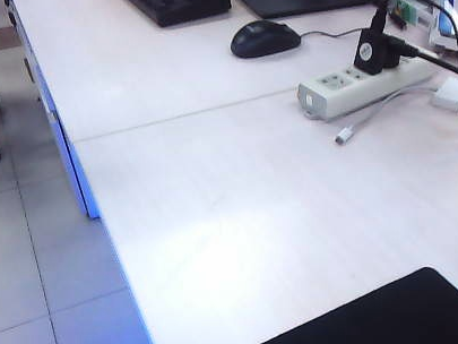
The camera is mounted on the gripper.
How much length does the mouse have in centimeters?
Answer: Approximately 10.3 centimeters.
Planning a pinch grasp: is the mouse narrower than the 8.3 centimeters finger gap? Answer yes or no.
Answer: yes
distance from camera to the mouse in centimeters?
Answer: Close to 76.2 centimeters.
